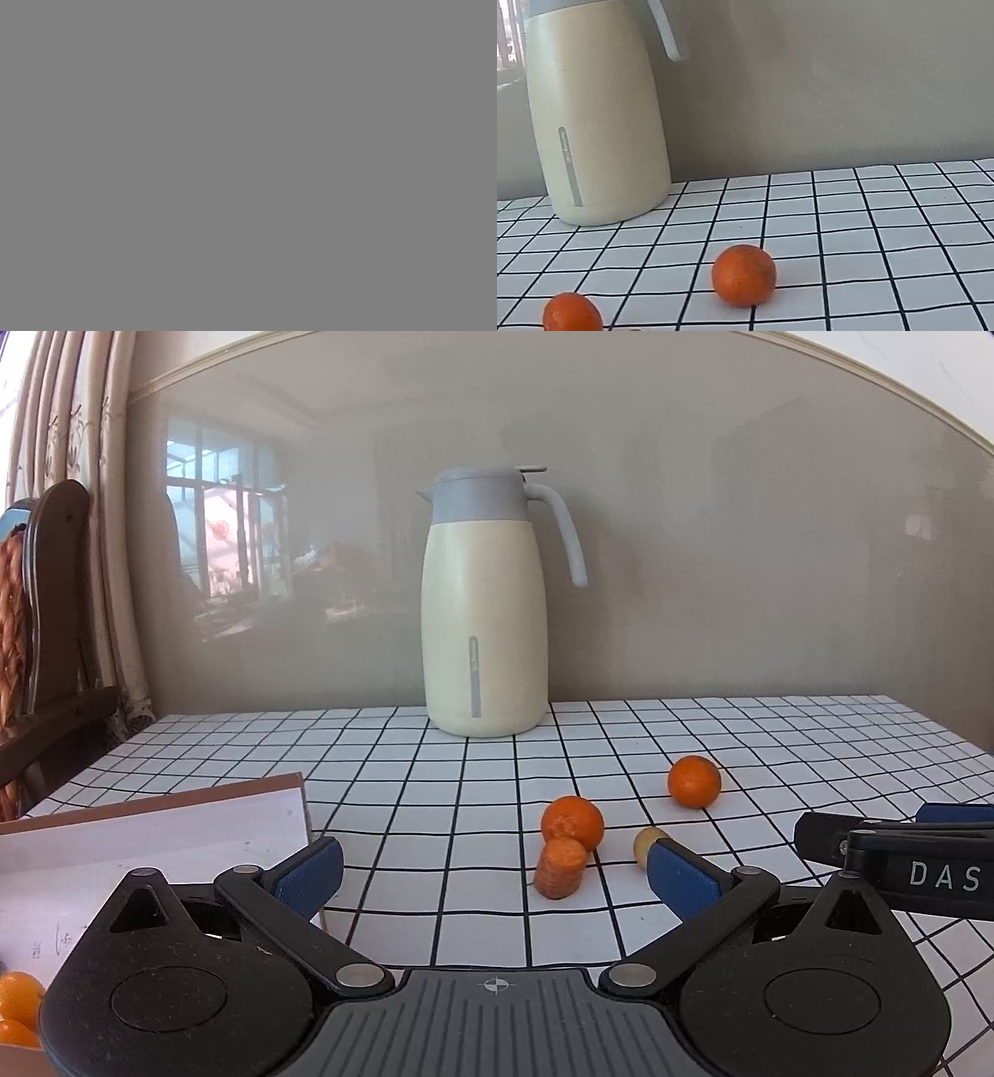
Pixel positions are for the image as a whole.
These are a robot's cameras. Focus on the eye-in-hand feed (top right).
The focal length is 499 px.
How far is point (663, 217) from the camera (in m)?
0.48
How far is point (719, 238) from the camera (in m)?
0.42
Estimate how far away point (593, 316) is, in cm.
28.4
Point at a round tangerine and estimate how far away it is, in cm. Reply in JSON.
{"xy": [745, 276], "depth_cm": 30.7}
